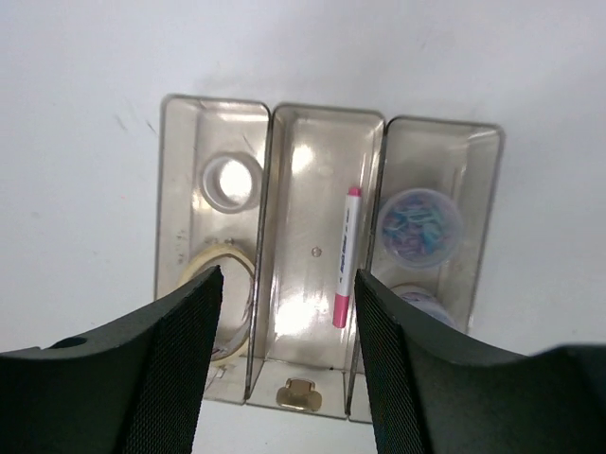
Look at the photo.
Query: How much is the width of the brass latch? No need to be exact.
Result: 35 millimetres, roughly.
